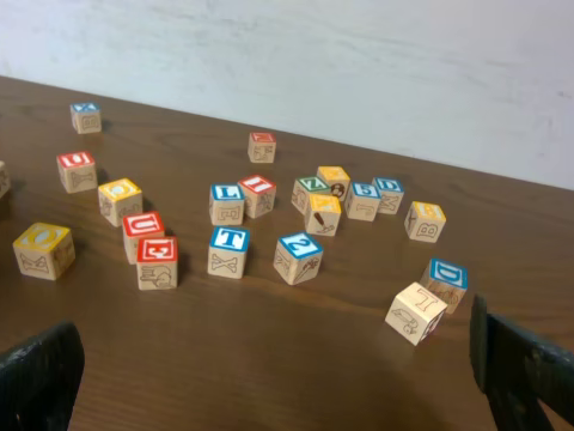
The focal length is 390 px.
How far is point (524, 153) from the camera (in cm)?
56.5
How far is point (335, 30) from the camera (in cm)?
51.7
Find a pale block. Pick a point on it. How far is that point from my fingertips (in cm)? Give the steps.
Where the fingertips would meet: pixel (271, 356), depth: about 9.5 cm
Pale block: pixel (298, 253), depth: about 31.8 cm
Forward = object depth - fingertip depth = 31.8 - 9.5 = 22.3 cm
Right of the fingertips: about 2.1 cm
Down from the fingertips: about -0.3 cm
Distance = sqrt(forward^2 + right^2 + down^2) = sqrt(22.3^2 + 2.1^2 + (-0.3)^2) = 22.4 cm
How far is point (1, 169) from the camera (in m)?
0.367
